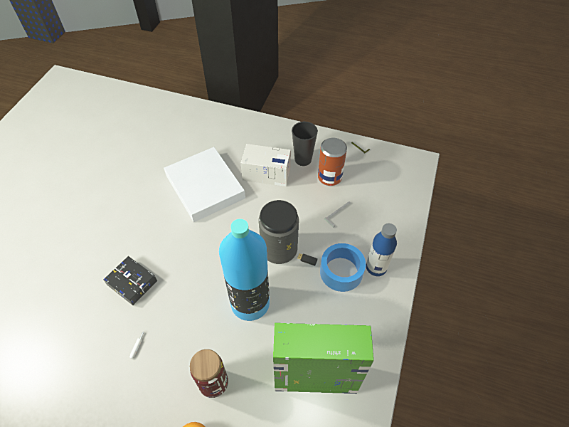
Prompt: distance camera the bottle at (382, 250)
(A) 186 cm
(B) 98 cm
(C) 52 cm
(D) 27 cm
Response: B

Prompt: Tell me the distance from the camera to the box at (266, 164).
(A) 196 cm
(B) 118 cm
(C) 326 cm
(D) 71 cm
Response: B

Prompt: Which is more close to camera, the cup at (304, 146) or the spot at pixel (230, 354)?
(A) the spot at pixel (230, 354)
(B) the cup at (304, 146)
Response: A

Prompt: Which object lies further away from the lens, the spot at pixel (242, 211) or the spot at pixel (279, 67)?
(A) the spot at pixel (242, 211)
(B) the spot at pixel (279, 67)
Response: B

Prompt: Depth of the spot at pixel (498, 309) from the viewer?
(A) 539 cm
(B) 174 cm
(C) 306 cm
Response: B

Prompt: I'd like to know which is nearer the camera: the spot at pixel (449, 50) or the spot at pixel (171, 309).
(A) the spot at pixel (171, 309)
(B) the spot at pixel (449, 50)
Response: A

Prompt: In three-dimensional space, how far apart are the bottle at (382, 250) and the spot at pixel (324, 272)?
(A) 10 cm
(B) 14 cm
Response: B

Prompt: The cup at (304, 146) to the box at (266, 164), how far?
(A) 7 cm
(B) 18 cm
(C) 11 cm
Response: C

